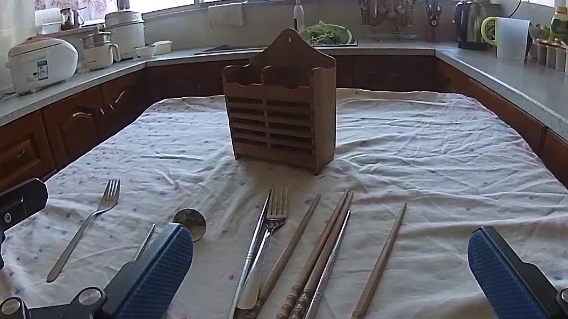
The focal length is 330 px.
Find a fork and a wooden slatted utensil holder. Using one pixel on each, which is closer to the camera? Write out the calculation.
Fork: pixel (110, 197), depth ≈ 36.4 cm
Wooden slatted utensil holder: pixel (281, 100), depth ≈ 42.2 cm
Compare the depths: 36.4 < 42.2
Answer: fork
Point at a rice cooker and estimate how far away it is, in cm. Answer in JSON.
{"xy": [51, 69], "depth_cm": 102.3}
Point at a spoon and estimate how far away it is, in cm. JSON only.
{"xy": [191, 218], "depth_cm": 30.7}
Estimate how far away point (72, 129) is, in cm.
101.1
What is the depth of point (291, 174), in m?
0.43
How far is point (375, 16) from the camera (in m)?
1.70
